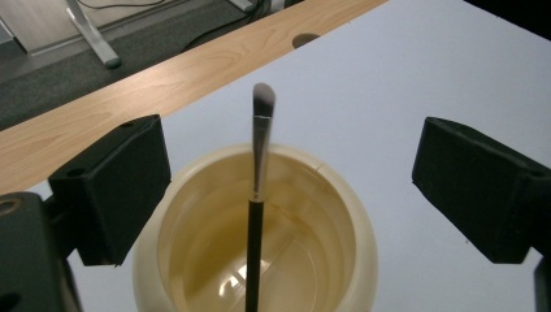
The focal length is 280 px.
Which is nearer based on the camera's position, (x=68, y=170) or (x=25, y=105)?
(x=68, y=170)

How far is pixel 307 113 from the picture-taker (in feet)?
0.931

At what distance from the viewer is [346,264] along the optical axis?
12.3cm

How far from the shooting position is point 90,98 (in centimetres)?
30.4

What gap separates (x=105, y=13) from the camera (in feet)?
4.728

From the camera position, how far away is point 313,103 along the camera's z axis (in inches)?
11.52

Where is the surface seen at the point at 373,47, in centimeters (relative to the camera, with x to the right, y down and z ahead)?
(12.4, -13.5, 35.0)

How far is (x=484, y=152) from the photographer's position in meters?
0.068

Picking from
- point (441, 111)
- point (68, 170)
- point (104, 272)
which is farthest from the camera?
point (441, 111)

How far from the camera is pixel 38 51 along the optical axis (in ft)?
4.101

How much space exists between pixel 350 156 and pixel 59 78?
137.1cm

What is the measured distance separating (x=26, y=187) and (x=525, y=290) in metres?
0.403

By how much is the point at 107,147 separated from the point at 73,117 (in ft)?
0.907

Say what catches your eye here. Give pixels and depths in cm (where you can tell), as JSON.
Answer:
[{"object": "jar", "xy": [338, 215], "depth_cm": 13.0}, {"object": "thin black-handled brush", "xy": [256, 195]}]

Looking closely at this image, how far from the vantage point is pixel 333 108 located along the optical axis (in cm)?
29.0

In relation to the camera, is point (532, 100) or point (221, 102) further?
point (532, 100)

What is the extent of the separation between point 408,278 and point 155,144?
196 millimetres

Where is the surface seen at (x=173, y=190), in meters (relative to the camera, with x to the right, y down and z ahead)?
(-0.045, 0.016, 0.126)
